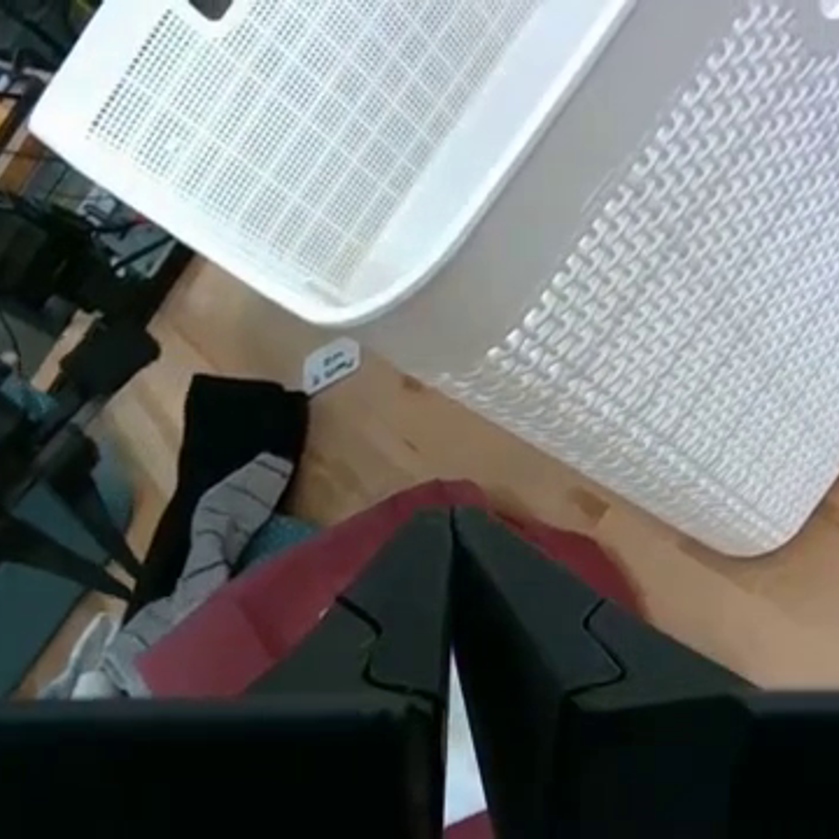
Turning the photo upside down by spinning it 180 degrees, on which side would the maroon cloth at (257, 618) appear, left or right?
Answer: right
Going by the picture, should the maroon cloth at (257, 618) be shifted right or left to make it more off-centre?
Answer: left
